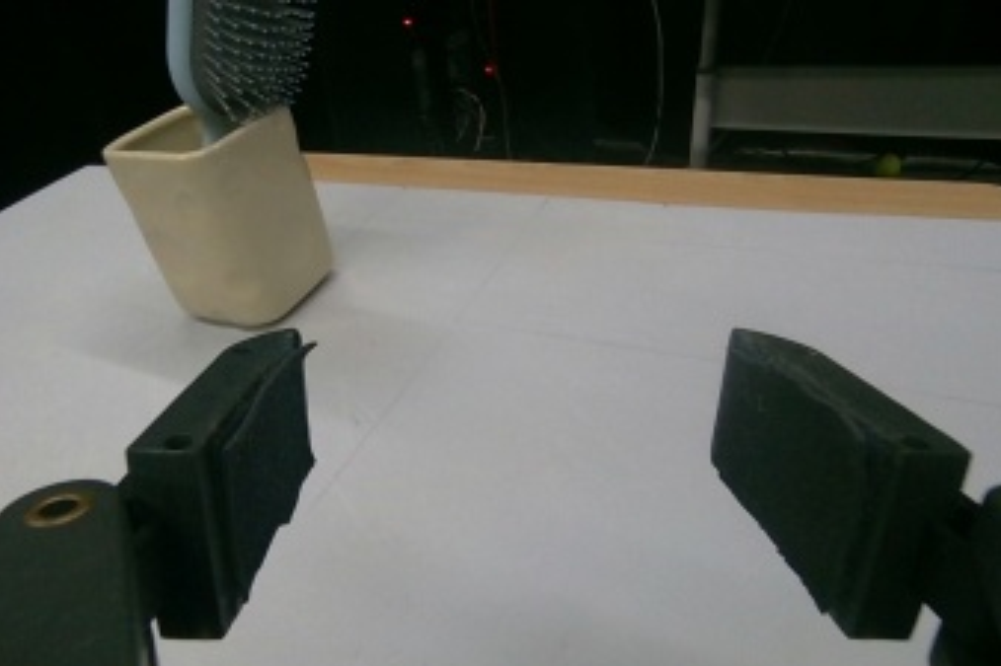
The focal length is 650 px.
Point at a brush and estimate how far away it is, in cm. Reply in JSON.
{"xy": [238, 39], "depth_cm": 30.5}
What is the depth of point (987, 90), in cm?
131.6
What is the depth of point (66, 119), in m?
1.235
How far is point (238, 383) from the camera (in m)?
0.082
